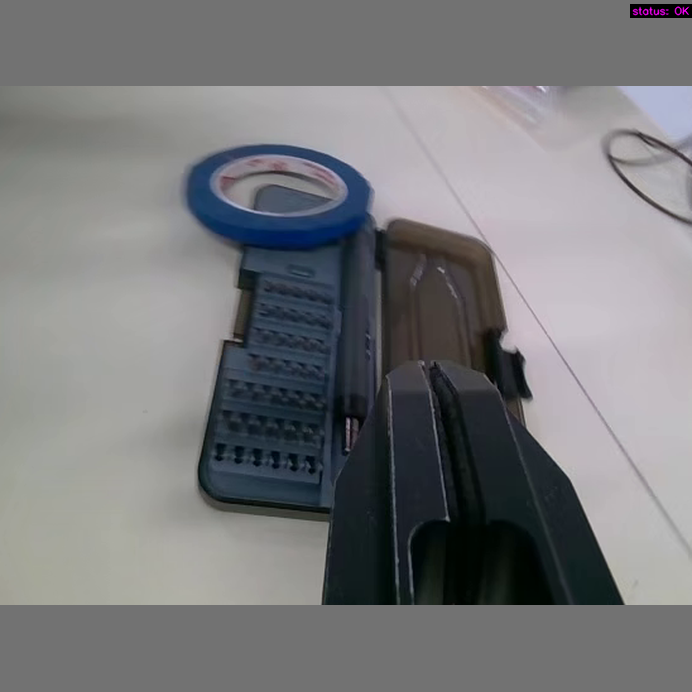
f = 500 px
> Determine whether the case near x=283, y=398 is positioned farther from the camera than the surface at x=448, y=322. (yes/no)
no
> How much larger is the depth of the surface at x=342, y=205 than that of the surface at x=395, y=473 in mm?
255 mm
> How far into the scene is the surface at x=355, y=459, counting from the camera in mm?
68 mm
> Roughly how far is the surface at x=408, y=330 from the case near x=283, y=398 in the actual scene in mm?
98 mm
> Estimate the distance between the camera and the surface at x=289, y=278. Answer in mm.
283 mm
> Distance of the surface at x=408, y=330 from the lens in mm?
298 mm
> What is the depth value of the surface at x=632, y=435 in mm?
314 mm
